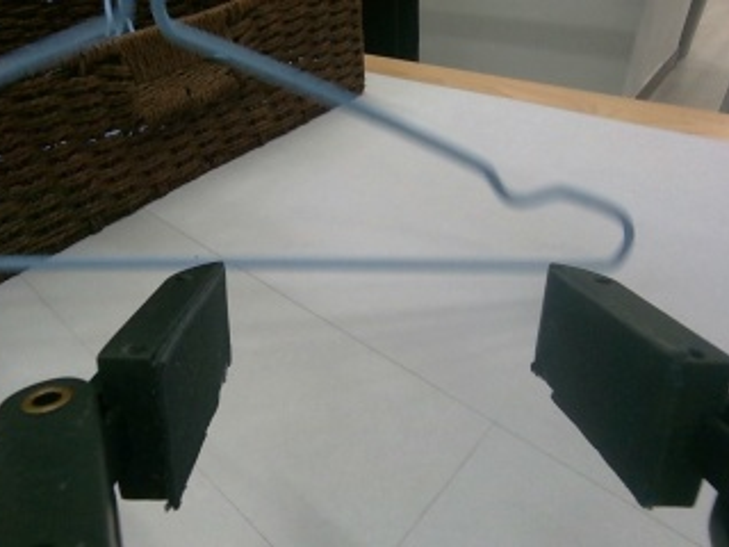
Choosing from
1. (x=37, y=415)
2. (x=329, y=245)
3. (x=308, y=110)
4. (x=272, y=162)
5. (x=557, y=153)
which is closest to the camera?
(x=37, y=415)

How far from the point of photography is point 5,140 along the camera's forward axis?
0.891 ft

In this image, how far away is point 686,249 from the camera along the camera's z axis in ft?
0.911

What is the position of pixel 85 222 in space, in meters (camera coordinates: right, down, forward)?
(-0.189, -0.035, 0.325)

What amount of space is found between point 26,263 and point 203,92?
167mm

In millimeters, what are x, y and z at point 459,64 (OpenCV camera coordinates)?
(334, -741, 1773)

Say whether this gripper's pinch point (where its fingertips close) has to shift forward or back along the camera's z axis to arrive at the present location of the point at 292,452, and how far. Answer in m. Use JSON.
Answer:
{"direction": "forward", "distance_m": 0.088}

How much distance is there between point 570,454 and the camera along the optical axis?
193 millimetres

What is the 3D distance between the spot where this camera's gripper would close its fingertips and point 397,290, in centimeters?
15.7

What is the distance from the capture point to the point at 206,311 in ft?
0.290

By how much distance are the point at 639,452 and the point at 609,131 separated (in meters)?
0.368

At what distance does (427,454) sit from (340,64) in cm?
36.0

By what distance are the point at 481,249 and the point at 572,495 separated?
144 mm

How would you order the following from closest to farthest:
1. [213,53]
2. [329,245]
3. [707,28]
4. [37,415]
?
[37,415] < [329,245] < [213,53] < [707,28]

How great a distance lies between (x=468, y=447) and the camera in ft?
0.647

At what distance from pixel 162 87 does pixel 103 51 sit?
0.149 ft

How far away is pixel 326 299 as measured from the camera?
0.267 m

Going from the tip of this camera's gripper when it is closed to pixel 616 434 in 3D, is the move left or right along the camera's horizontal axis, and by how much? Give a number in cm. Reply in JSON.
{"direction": "right", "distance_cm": 3.7}

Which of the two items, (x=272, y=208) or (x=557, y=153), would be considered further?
(x=557, y=153)

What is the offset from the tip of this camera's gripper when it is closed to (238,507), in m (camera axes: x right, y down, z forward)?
(-0.051, 0.082, 0.072)

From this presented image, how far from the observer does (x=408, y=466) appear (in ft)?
0.634

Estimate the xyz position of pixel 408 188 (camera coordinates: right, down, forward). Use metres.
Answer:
(0.030, -0.059, 0.346)

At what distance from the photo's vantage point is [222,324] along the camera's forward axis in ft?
0.328

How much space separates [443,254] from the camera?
28.9cm

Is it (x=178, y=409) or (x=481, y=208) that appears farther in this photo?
(x=481, y=208)

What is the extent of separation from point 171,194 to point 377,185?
0.153 meters

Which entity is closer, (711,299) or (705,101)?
(711,299)
